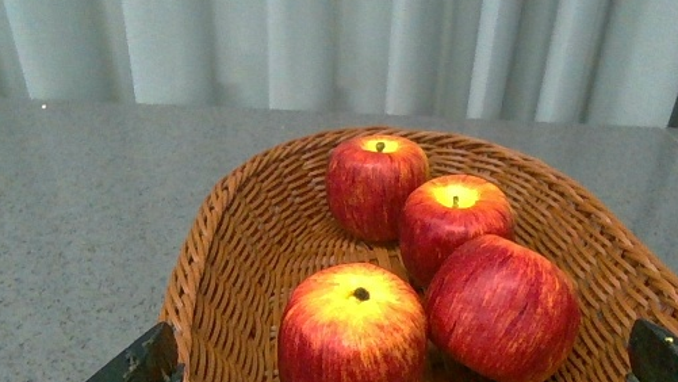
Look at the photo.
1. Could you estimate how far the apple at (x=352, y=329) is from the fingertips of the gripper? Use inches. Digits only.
4.8
